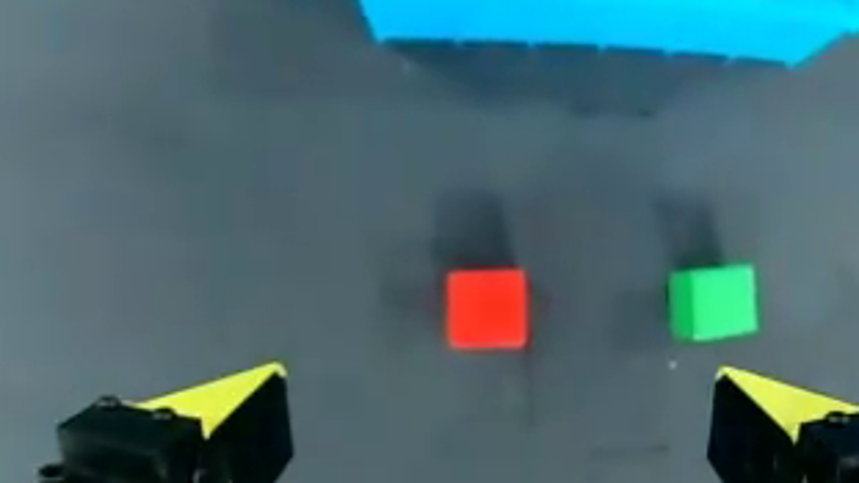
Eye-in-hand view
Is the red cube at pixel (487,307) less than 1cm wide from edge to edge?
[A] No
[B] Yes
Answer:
A
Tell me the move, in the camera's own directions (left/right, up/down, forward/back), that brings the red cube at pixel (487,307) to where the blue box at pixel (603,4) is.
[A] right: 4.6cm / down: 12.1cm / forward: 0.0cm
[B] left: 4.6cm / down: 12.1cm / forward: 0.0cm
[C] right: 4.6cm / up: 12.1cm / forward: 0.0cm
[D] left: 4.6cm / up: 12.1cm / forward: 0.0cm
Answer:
C
